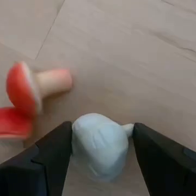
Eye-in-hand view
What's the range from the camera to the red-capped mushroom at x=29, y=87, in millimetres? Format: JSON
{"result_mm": 84}
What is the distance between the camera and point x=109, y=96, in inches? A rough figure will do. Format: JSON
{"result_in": 4}
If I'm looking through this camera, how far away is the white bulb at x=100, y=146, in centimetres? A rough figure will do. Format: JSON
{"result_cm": 9}
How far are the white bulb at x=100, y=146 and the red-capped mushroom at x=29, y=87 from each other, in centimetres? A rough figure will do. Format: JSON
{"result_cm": 5}
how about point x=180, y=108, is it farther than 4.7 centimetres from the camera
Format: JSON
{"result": true}
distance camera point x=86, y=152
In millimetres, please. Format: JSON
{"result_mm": 92}
